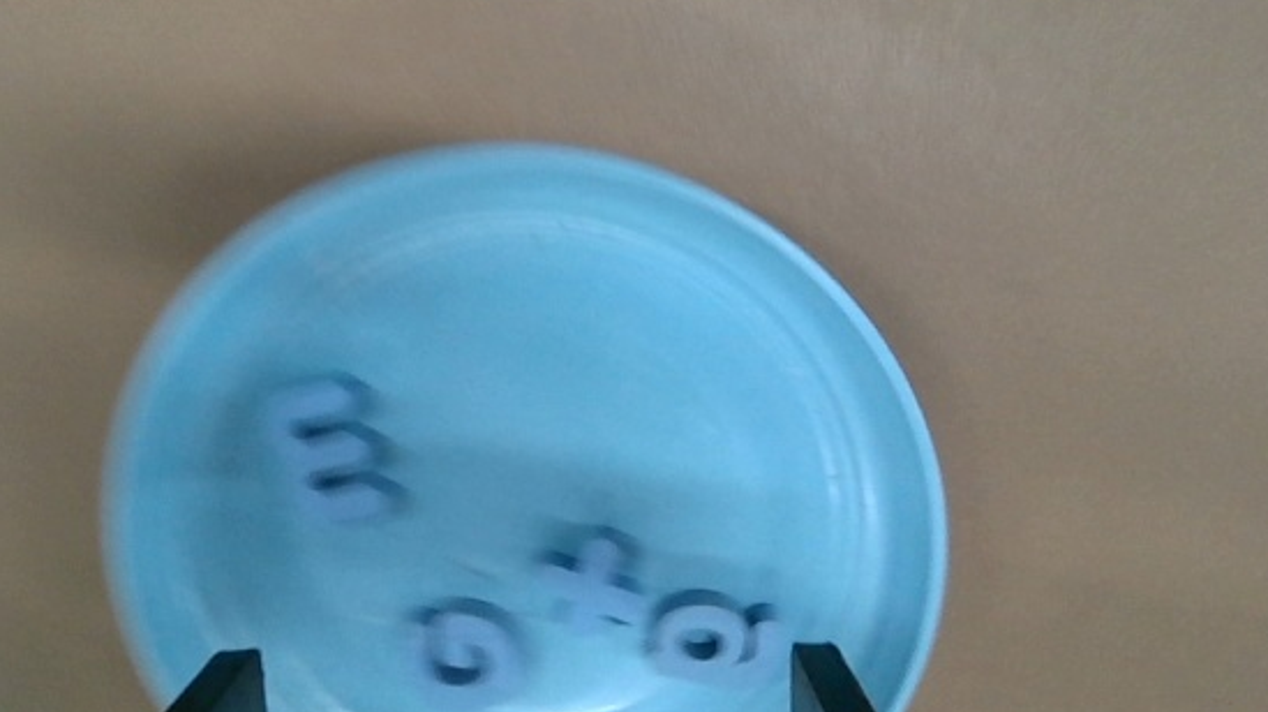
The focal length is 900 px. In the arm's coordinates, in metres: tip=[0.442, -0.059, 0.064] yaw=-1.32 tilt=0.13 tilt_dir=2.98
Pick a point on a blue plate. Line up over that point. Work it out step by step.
Blue plate: pixel (506, 438)
Where the gripper would land: (555, 513)
Error right in the picture ~ -0.011 m
Error up in the picture ~ 0.020 m
Picture right, in the arm's axes = (cos(yaw), sin(yaw)) = (cos(-1.32), sin(-1.32)) = (0.248, -0.969)
Picture up, in the arm's axes = (-sin(yaw), cos(yaw)) = (0.969, 0.248)
Move = error right * picture right + error up * picture up = -0.011 * (0.248, -0.969) + 0.020 * (0.969, 0.248) = (0.017, 0.016) m
New position = tip + move = (0.442, -0.059) + (0.017, 0.016) = (0.459, -0.043) m
Distance to move = sqrt(0.017**2 + 0.016**2) = 0.023 m
Lined up before moving (within 0.02 m)? 0.023 >= 0.02, so no
